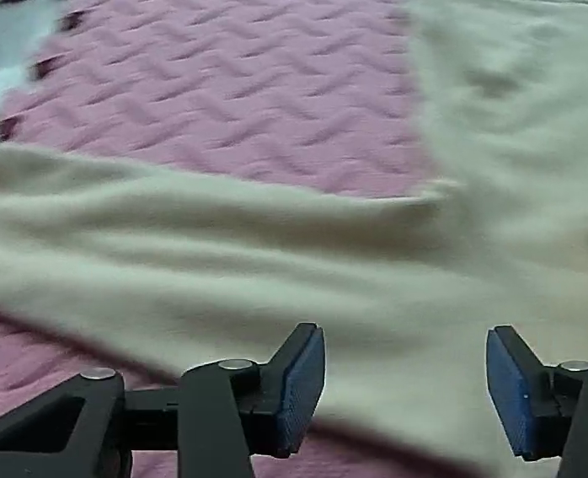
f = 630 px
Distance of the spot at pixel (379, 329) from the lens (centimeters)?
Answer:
~20 centimetres
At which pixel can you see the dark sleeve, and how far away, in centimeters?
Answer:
can't see any dark sleeve
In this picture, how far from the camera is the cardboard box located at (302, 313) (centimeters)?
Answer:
no cardboard box in view
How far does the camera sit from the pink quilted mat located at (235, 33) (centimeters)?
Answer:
~34 centimetres
